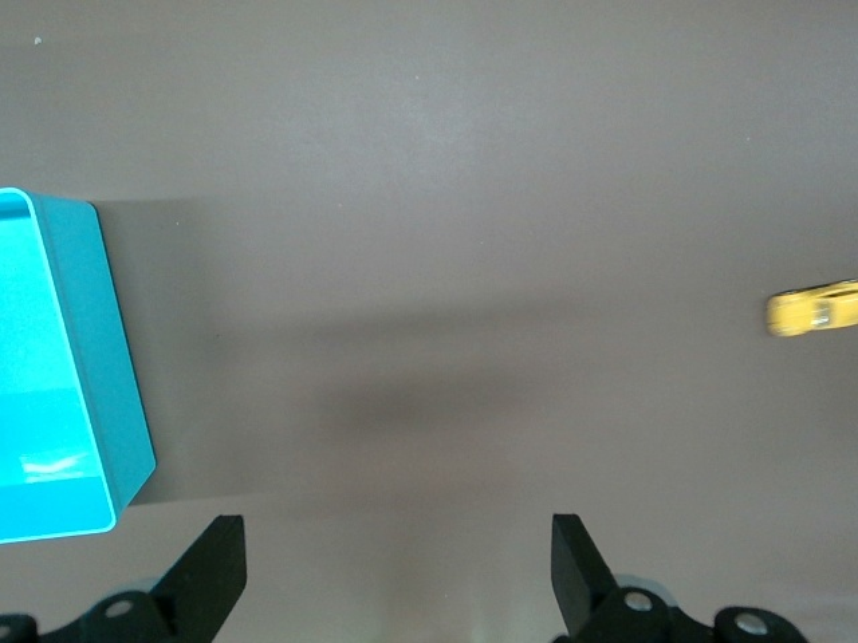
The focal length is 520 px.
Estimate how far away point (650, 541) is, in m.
0.63
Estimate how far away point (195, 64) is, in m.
0.49
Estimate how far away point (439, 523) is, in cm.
61.8
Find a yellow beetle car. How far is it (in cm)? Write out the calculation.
Location: (826, 307)
Edges: (810, 288), (817, 330)
Span in the image = sqrt((817 - 810)**2 + (330 - 288)**2) = 43 px
True span ~ 4.8 cm
Distance from the camera = focal length * true span / span in the image = 520 * 4.8 / 43 = 58.0 cm
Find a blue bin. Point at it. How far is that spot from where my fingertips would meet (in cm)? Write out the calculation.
Where the fingertips would meet: at (400, 523), depth ~ 16.4 cm
Blue bin: at (75, 445), depth ~ 57.7 cm
Forward = object depth - fingertip depth = 57.7 - 16.4 = 41.3 cm
Right of the fingertips ~ -39.0 cm
Down from the fingertips ~ 7.0 cm
Total distance = sqrt(forward**2 + right**2 + down**2) = sqrt(41.3**2 + (-39.0)**2 + 7.0**2) = 57.2 cm
